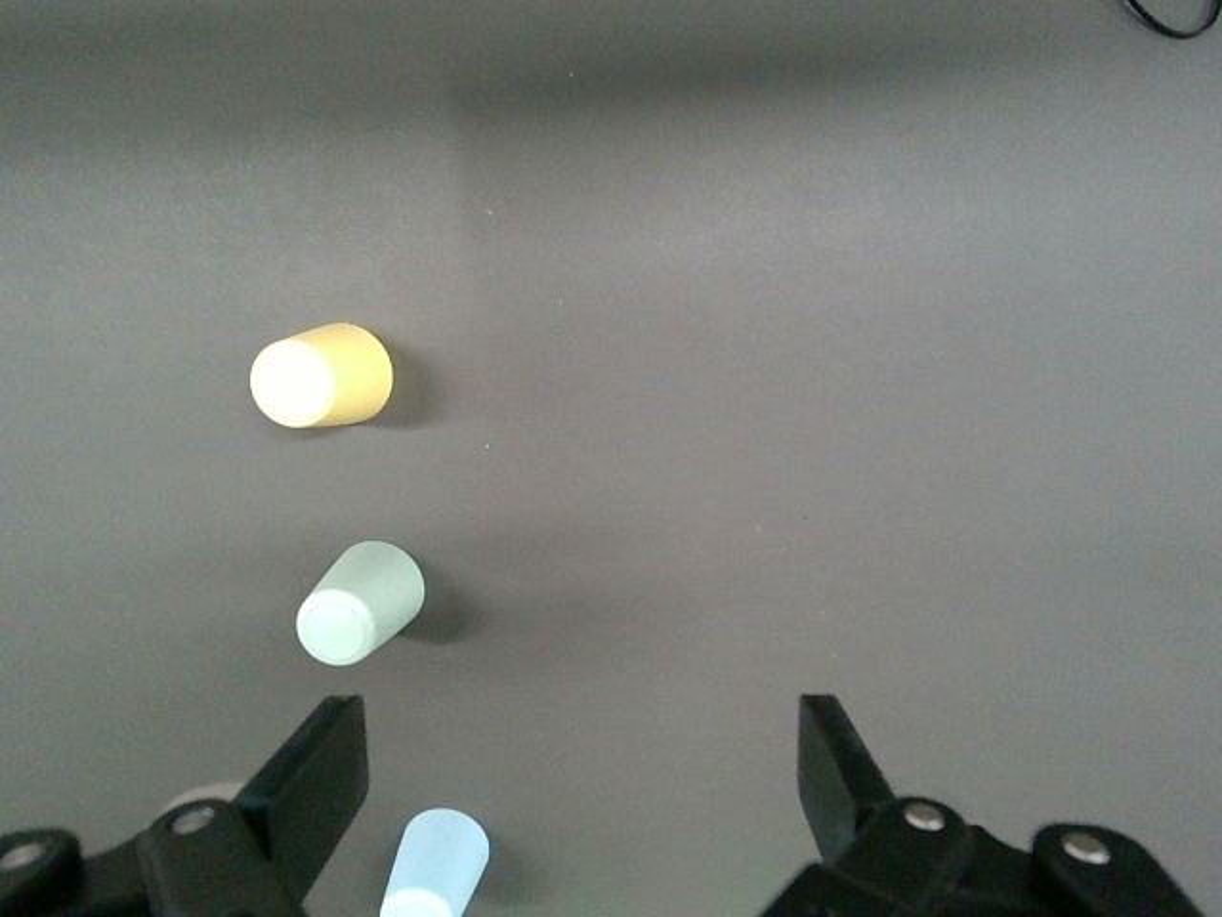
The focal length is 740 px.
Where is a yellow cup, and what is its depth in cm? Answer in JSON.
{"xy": [325, 377], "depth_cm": 47.5}
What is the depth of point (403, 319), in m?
0.55
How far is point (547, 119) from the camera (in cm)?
51.7
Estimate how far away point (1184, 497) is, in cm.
55.5
